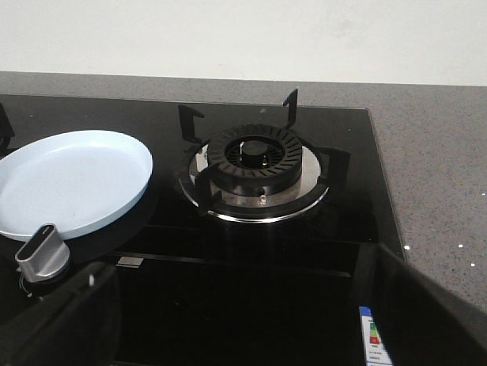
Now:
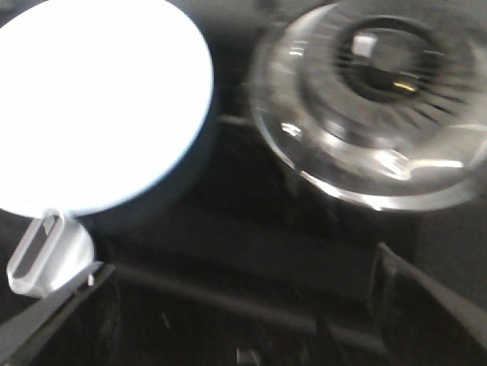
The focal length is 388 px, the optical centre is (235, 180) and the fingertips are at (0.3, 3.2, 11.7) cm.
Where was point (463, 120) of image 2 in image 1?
[301, 171]
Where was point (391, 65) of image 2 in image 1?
[256, 152]
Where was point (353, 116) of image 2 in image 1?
[237, 175]
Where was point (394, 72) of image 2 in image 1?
[258, 155]
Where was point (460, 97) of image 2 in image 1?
[298, 158]
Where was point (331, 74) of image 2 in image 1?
[224, 158]
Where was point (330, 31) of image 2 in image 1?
[221, 141]
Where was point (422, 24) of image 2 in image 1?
[271, 137]
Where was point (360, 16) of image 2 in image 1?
[237, 136]
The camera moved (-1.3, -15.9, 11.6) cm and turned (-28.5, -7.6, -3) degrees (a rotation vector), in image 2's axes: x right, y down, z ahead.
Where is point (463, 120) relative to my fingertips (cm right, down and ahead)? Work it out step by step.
Same point in image 1: (301, 171)
Lens distortion: small
Without the rotation = (301, 171) rotated by (28.5, 7.6, 3) degrees = (377, -41)
Parallax in y = -41 - 120 = -161 px
Pixels from centre = -41 - 180 = -221 px
Depth = (focal length * move down - pixels from centre * move ahead) / parallax = (388 * (-15.9) - (-221) * 11.6) / (-161) = (-6169.2 - (-2563.6)) / (-161) = -3605.6 / (-161) = 22.4 cm
Right of the camera: about 13.0 cm
Down from the camera: about -3.5 cm
Offset = (right, down, depth) - fingertips = (13.0, -3.5, 22.4) - (0.3, 3.2, 11.7) = (12.7, -6.7, 10.7) cm
Would the fingertips close on that exact spot? no
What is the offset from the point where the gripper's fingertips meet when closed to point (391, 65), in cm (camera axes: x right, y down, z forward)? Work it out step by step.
Same point in image 1: (256, 152)
Lens distortion: small
Without the rotation = (256, 152) rotated by (28.5, 7.6, 3) degrees = (326, -68)
Parallax in y = -68 - 65 = -133 px
Pixels from centre = -68 - 180 = -248 px
Depth = (focal length * move down - pixels from centre * move ahead) / parallax = (388 * (-15.9) - (-248) * 11.6) / (-133) = (-6169.2 - (-2876.8)) / (-133) = -3292.4 / (-133) = 24.8 cm
Right of the camera = (x - centre x) * depth / focal length = (391 - 235) * 24.8 / 388 = 10.0 cm
Down from the camera = (y - centre y) * depth / focal length = (65 - 180) * 24.8 / 388 = -7.4 cm
Offset = (right, down, depth) - fingertips = (10.0, -7.4, 24.8) - (0.3, 3.2, 11.7) = (9.7, -10.6, 13.1) cm
Would the fingertips close on that exact spot? no
